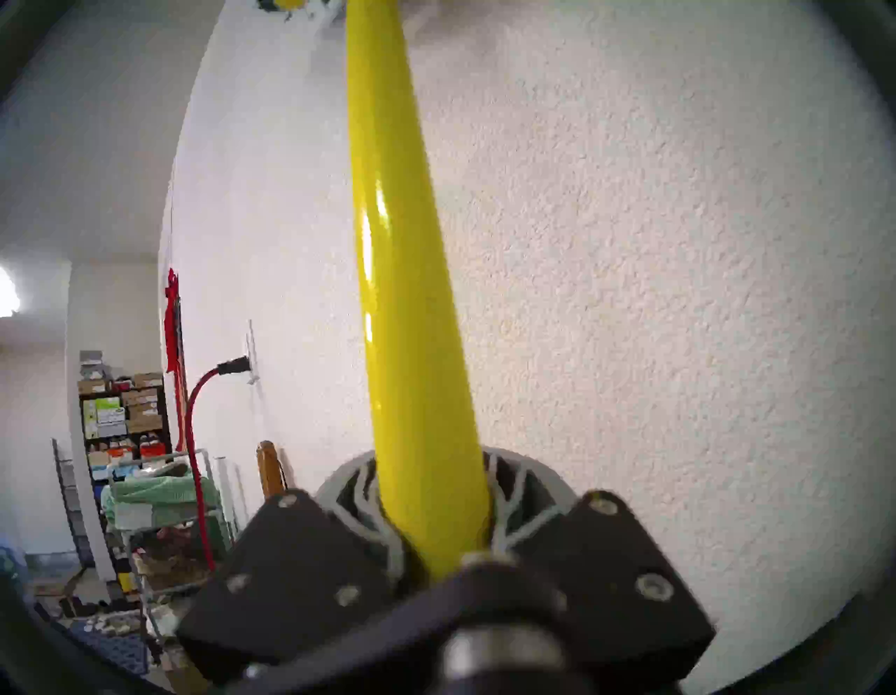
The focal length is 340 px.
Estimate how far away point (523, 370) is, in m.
0.222
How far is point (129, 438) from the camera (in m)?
2.340
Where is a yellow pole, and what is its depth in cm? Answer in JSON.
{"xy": [434, 488], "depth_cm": 7.5}
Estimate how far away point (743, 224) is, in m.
0.135
